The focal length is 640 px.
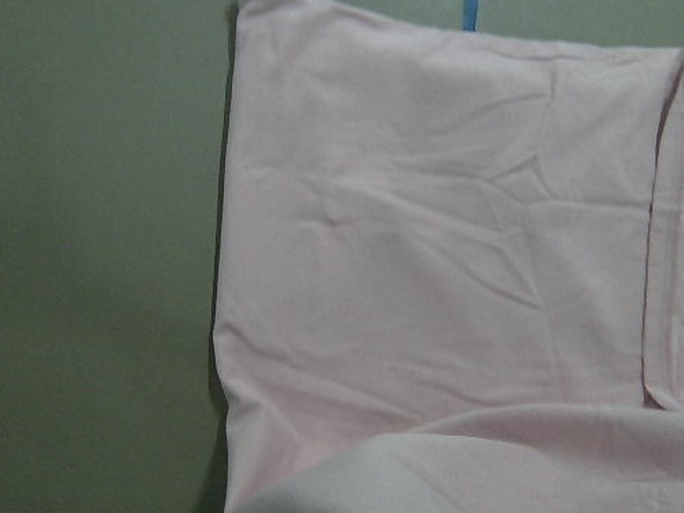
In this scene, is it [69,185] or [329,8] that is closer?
[69,185]

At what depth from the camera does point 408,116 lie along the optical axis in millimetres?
398

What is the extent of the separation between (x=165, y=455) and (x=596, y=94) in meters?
0.351

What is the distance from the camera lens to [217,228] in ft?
1.205

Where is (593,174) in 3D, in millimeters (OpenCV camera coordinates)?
(165, -54, 421)

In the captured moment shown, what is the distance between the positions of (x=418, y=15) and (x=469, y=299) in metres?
0.182

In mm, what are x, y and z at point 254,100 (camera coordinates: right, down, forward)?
(-51, -92, 377)

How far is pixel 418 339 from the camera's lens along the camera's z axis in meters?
0.386

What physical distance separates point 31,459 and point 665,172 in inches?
16.73

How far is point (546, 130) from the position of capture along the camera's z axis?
417 mm

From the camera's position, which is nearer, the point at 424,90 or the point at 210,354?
the point at 210,354

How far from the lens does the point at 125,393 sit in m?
0.349

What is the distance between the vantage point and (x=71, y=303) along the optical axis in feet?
1.140

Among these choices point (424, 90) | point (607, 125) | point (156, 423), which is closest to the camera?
point (156, 423)

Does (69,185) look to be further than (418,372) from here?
No

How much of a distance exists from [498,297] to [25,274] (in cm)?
27.2

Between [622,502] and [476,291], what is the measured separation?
0.498 feet

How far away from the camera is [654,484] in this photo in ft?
1.284

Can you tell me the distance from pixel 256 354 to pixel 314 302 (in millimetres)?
45

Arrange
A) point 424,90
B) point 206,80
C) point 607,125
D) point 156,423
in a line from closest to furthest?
1. point 156,423
2. point 206,80
3. point 424,90
4. point 607,125

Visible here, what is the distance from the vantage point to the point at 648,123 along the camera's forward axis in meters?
0.434

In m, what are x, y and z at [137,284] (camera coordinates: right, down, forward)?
(-0.113, 0.015, 0.355)

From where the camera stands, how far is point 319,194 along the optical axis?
15.01 inches
